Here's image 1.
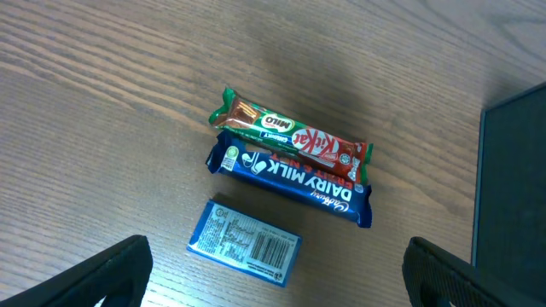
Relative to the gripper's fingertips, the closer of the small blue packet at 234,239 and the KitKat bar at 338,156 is the small blue packet.
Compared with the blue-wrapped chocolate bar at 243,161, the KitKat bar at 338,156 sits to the right in the photo.
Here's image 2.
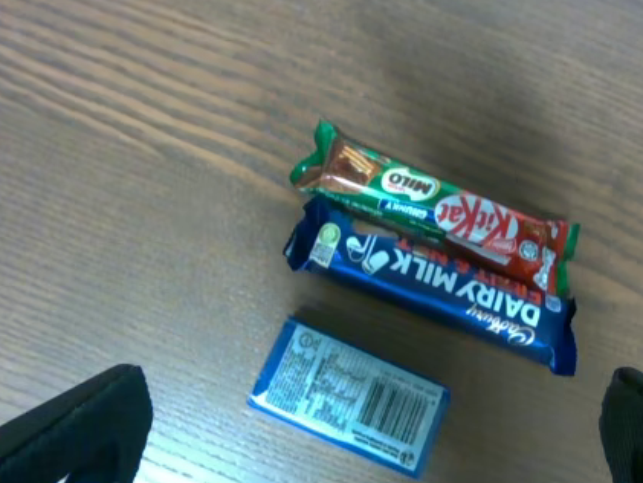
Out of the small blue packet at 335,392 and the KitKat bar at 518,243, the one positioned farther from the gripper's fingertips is the KitKat bar.
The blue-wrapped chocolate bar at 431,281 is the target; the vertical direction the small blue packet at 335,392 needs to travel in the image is up.
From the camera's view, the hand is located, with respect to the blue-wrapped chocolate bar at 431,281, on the left.
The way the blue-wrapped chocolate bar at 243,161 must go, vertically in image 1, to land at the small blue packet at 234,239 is down.
